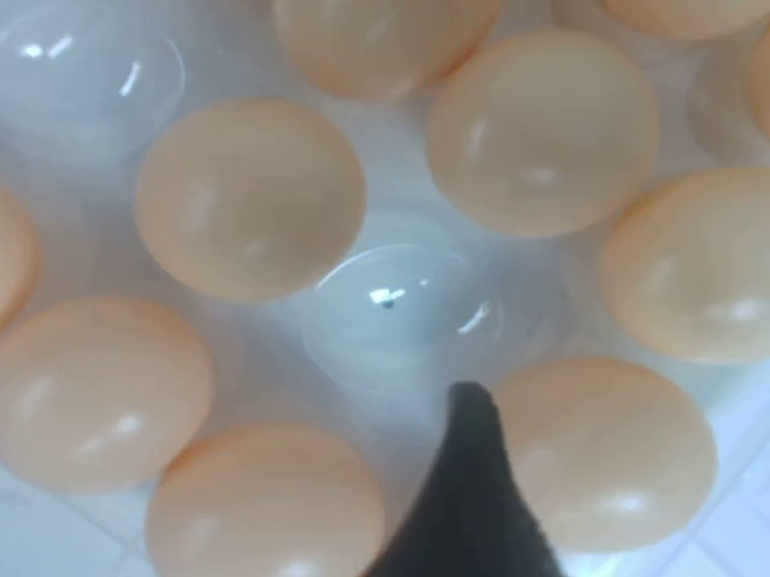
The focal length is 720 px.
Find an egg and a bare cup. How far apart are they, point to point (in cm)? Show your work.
Egg: at (612, 462), depth ≈ 14.6 cm
Bare cup: at (404, 315), depth ≈ 18.5 cm
Gap in the image plane ≈ 4.9 cm
Depth gap = 18.5 - 14.6 = 3.9 cm
Distance = sqrt(gap in the image plane^2 + depth gap^2) = sqrt(4.9^2 + 3.9^2) = 6.3 cm
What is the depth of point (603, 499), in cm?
14.6
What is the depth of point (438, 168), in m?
0.152
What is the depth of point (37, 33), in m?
0.176
